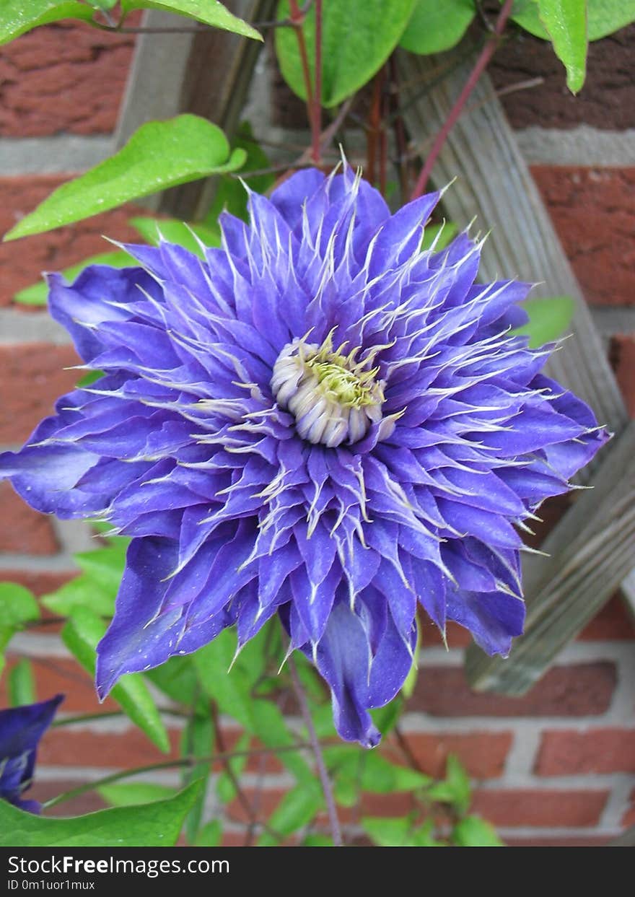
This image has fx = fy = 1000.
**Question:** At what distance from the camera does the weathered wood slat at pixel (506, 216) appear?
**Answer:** Around 695 millimeters.

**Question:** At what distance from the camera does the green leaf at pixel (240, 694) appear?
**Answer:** Around 673 millimeters.

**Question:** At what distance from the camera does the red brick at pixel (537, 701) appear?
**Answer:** Around 1016 millimeters.

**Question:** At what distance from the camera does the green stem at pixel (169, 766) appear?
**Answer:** Around 700 millimeters.

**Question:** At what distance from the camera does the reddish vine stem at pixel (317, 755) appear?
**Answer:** Around 603 millimeters.

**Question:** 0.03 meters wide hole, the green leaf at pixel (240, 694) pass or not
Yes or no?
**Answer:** No

